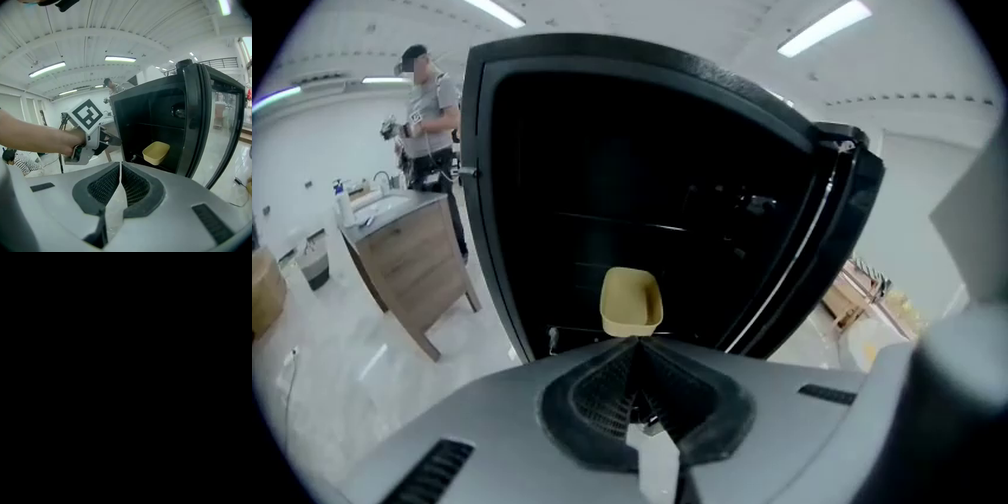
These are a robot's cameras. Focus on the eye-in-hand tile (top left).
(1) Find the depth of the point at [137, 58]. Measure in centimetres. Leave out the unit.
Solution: 256.2
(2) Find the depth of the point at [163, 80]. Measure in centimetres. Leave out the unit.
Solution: 16.5
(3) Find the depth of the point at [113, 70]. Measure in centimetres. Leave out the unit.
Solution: 333.7
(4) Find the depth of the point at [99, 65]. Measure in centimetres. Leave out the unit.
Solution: 256.0
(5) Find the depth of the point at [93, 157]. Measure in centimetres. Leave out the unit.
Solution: 152.8
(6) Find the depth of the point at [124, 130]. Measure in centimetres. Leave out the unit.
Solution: 44.4
